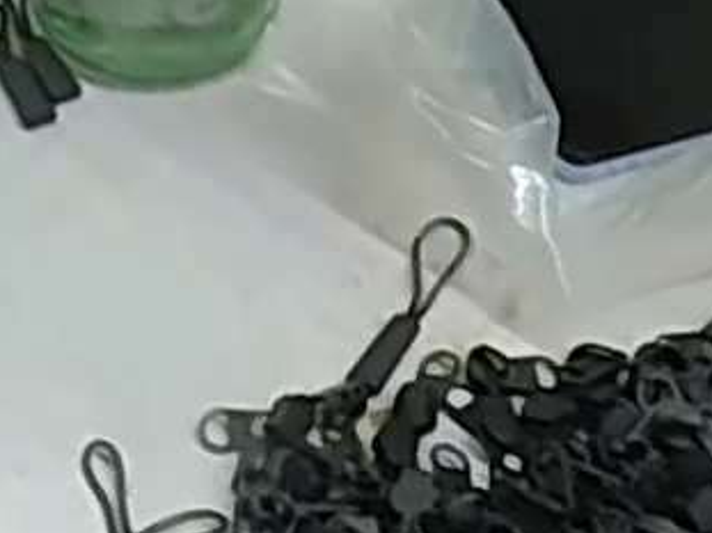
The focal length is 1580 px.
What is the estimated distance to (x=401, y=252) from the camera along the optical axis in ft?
1.38

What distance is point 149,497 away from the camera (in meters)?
0.37

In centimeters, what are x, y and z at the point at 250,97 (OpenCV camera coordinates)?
(-3.0, -4.8, 45.0)

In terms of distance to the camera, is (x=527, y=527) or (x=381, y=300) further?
(x=381, y=300)

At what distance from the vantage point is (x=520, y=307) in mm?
414

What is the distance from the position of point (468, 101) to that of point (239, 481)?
0.15 metres

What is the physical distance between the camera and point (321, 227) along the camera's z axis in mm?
425

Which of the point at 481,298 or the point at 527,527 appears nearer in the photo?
the point at 527,527

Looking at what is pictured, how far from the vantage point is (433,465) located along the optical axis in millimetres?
374

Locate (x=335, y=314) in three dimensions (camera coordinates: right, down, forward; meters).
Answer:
(-0.005, 0.012, 0.408)

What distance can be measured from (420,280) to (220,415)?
0.220 feet

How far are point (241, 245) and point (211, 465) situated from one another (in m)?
0.07

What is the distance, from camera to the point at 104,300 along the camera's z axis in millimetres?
405

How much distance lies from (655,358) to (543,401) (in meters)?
0.03

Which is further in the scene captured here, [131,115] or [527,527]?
[131,115]

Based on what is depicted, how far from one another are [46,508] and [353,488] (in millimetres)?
71

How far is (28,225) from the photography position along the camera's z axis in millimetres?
419

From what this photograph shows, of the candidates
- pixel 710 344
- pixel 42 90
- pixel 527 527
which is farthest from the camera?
pixel 42 90

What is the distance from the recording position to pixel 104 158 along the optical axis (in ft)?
1.43

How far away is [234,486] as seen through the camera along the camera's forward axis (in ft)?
1.22

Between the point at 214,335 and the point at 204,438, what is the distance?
0.099 feet

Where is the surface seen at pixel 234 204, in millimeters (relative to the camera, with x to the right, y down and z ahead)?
(-33, -17, 429)

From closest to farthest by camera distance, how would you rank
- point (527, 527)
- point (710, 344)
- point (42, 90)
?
point (527, 527) → point (710, 344) → point (42, 90)
